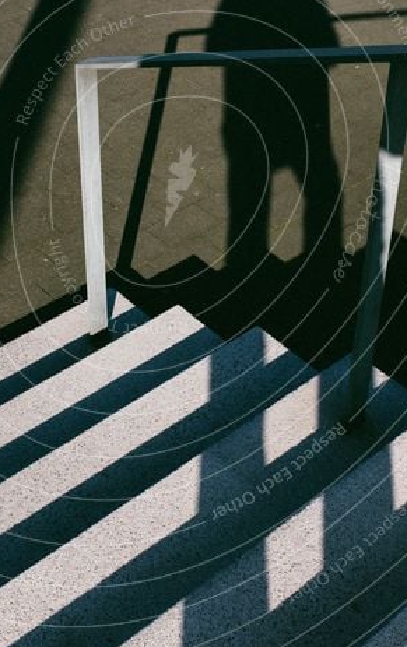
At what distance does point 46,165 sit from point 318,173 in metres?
1.57

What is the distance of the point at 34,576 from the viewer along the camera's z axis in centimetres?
280

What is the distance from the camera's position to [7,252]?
5.22 metres

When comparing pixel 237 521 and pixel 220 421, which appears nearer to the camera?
pixel 237 521

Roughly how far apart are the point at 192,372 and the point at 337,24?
424 cm

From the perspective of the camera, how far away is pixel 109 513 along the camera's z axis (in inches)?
124

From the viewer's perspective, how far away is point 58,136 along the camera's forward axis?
598cm

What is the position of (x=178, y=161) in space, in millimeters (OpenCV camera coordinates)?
(-146, -945, 5800)

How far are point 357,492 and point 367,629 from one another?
416mm

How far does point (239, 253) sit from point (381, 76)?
2062 millimetres

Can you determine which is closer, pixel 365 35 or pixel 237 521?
pixel 237 521

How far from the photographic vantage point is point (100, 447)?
3.50 m

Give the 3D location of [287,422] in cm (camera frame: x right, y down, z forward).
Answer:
(28, 33, 340)

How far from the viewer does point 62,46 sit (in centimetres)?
680

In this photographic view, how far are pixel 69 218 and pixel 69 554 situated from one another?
2.84m

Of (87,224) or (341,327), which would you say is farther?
(341,327)

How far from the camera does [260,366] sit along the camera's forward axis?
12.7 feet

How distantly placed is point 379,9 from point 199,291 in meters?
3.40

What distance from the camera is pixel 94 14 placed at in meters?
7.20

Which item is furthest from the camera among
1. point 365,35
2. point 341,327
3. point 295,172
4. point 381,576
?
point 365,35

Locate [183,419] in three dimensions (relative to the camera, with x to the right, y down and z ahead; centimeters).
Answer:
(-7, 34, 363)

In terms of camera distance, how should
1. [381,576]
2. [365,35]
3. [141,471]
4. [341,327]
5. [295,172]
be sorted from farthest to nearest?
[365,35] → [295,172] → [341,327] → [141,471] → [381,576]

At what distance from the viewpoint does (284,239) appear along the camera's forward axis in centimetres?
528
